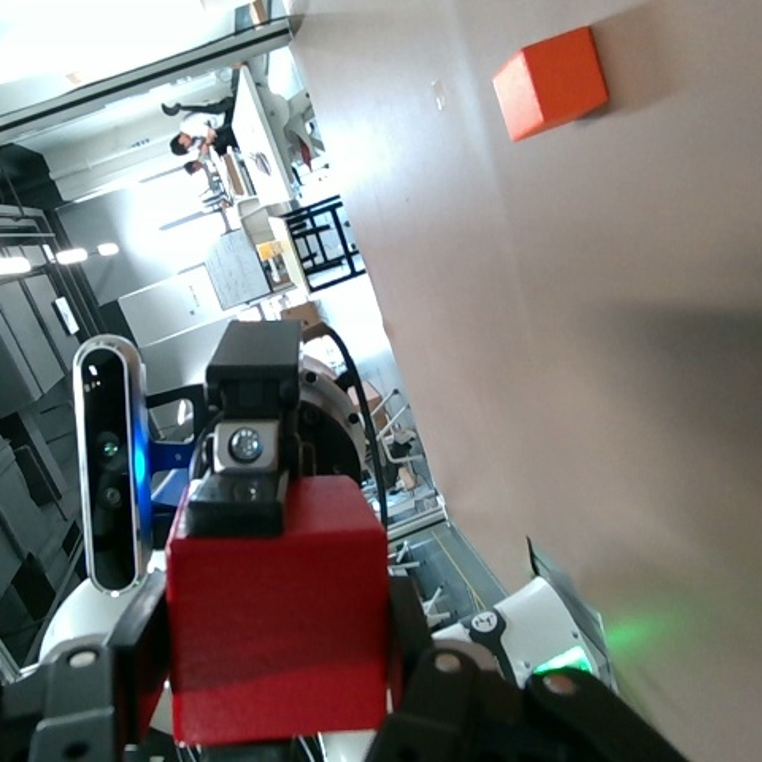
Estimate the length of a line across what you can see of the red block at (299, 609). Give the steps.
Actual span ≈ 5.0 cm
Edge pixels: (169, 615), (388, 606)
Span in the image = √((388 − 169)² + (615 − 606)²) = 219 px
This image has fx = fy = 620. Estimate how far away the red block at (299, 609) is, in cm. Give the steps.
Depth = focal length × actual span ÷ span in the image = 620 × 5.0 ÷ 219 = 14.2 cm
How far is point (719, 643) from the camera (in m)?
0.510
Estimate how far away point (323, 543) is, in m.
0.138
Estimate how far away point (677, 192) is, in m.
0.370
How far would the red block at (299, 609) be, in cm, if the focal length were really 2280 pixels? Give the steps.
Depth = focal length × actual span ÷ span in the image = 2280 × 5.0 ÷ 219 = 52.1 cm
